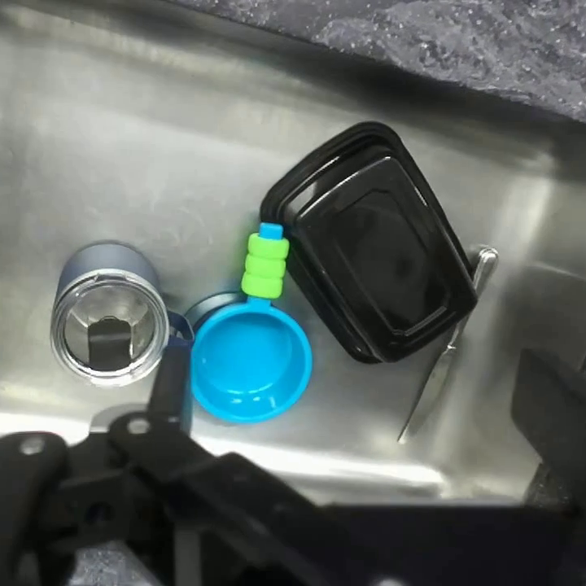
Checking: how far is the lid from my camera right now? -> ~44.6 centimetres
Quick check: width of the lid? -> ~8.5 centimetres
